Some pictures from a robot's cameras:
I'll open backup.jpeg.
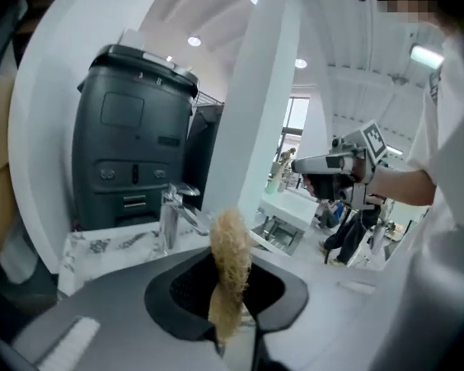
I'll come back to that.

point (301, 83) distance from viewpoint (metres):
3.74
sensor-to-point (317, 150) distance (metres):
4.41
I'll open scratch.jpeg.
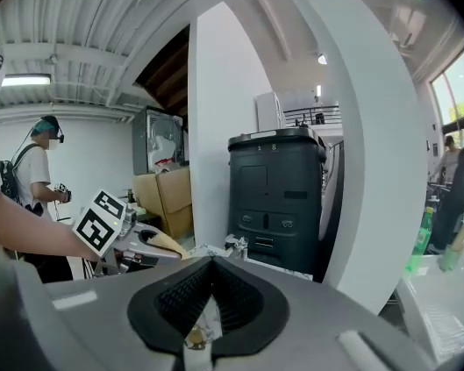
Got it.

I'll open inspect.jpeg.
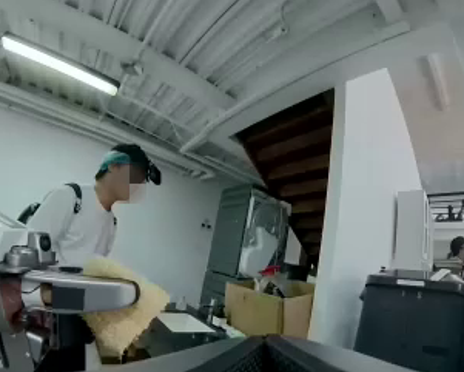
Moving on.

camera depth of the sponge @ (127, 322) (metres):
0.20
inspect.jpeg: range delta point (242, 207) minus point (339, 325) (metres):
0.96
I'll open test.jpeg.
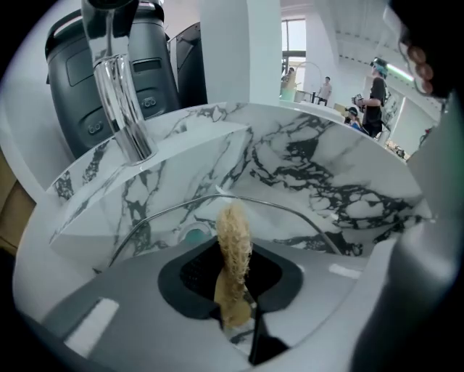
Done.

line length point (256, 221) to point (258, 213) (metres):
0.02
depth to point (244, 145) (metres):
0.21
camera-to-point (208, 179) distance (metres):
0.19
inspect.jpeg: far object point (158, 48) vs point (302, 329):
point (158, 48)
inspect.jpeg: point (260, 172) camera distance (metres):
2.92
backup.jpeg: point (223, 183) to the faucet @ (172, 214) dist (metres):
0.38
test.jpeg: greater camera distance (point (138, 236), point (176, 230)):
point (176, 230)
